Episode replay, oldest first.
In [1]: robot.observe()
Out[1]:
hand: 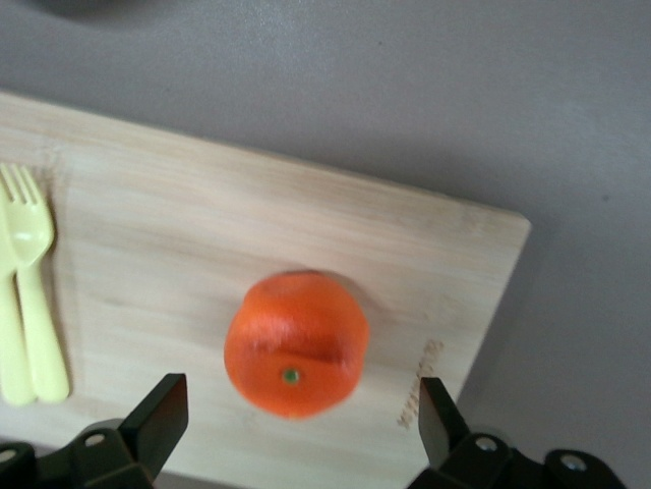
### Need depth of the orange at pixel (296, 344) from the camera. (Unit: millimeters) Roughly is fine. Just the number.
182

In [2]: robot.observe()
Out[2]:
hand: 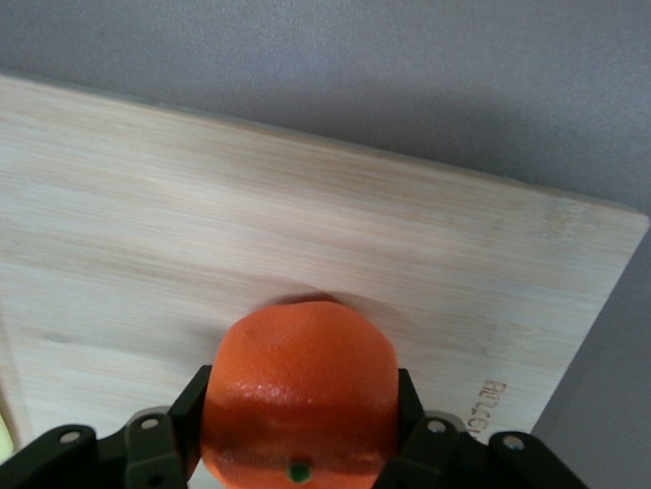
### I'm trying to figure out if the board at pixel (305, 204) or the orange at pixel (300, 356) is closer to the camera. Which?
orange

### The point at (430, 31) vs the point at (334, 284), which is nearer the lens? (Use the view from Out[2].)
point at (430, 31)

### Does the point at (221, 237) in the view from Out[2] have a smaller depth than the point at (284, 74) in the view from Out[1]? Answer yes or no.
yes

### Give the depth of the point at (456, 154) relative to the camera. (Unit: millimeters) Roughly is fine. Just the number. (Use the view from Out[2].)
149

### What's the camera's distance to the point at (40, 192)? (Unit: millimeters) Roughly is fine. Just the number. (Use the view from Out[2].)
148

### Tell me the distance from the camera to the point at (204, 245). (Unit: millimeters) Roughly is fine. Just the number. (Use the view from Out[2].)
154

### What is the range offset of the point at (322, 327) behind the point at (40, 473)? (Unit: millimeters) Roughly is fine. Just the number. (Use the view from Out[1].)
83

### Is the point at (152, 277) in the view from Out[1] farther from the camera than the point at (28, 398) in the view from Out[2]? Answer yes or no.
yes

